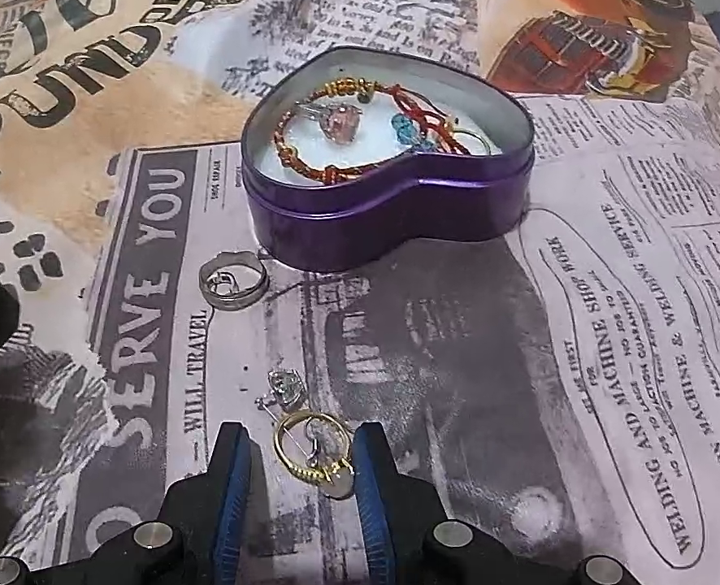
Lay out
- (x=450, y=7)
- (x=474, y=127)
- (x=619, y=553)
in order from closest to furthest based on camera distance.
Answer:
(x=619, y=553), (x=474, y=127), (x=450, y=7)

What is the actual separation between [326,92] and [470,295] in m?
0.101

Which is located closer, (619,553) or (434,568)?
(434,568)

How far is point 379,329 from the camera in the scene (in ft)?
0.465

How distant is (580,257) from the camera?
0.531 ft

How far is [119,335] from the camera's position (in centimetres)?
14.1

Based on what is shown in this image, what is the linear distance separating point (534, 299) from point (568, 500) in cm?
6.4

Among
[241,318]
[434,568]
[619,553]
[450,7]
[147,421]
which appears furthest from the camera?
[450,7]

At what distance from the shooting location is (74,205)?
0.553 feet

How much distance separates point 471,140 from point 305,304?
8.0 centimetres

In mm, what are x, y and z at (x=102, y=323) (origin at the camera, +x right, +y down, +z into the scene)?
(-80, 9, 143)

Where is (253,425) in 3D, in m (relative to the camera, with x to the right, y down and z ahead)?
(-0.027, 0.034, 0.123)

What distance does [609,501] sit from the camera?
0.106 m

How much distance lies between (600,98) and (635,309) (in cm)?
13.5

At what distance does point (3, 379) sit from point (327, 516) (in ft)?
0.323

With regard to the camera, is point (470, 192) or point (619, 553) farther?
point (470, 192)

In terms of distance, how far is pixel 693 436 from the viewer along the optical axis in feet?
0.392

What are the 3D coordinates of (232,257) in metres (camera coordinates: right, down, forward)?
(-0.043, -0.012, 0.165)

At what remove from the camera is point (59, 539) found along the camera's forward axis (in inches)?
3.78

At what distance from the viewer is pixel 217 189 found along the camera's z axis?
0.620ft

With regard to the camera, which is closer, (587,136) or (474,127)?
(474,127)

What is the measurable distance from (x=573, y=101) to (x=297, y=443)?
20.5 centimetres

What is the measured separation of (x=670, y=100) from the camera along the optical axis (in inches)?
9.20
